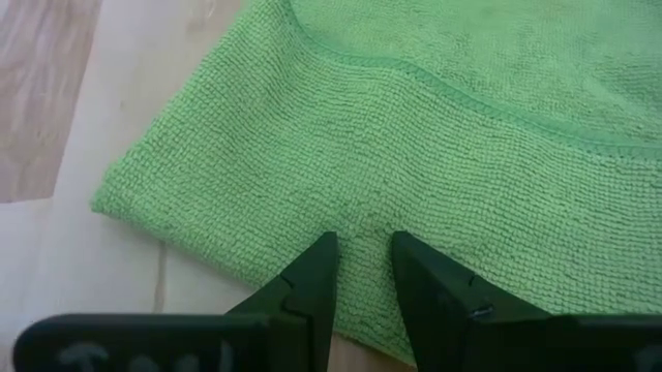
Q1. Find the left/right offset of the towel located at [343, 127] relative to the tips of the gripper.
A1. 0.7 cm to the left, more or less.

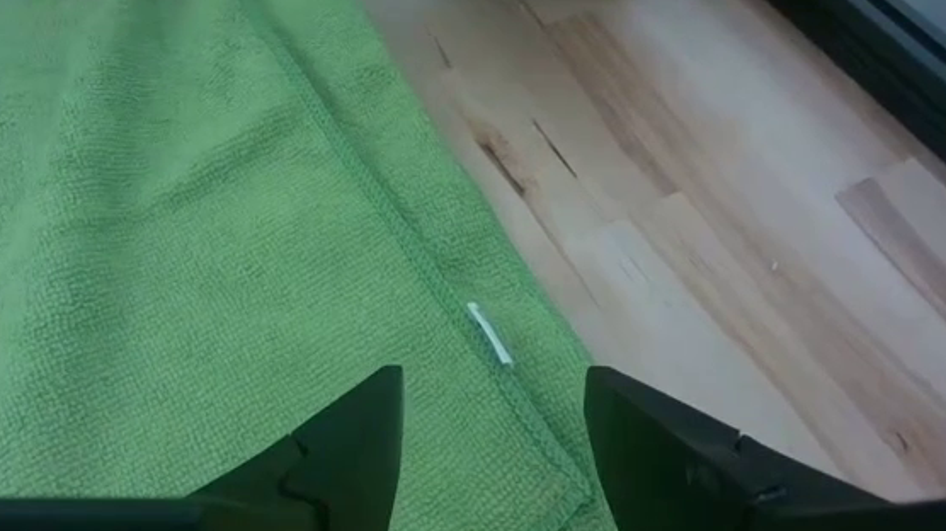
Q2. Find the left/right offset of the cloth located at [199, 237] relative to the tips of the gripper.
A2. 8.8 cm to the left, more or less.

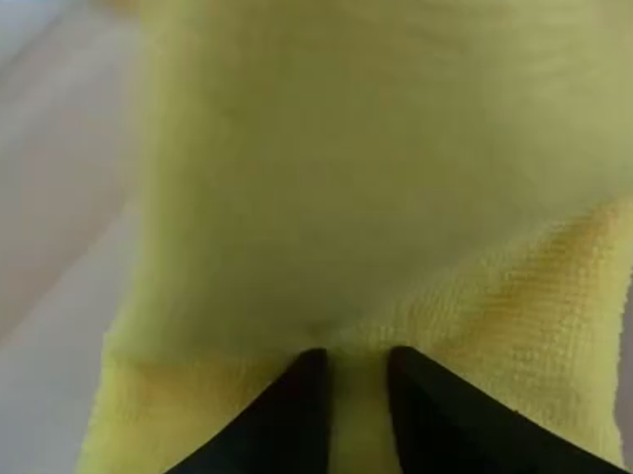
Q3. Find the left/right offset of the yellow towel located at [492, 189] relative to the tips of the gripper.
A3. 3.1 cm to the right, more or less.

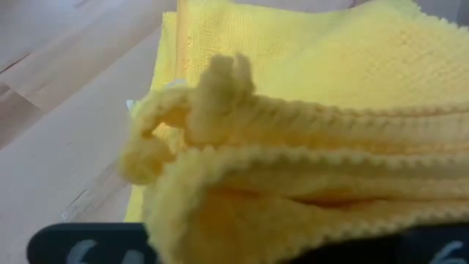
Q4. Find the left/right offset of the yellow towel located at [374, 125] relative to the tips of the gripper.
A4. 2.5 cm to the right, more or less.

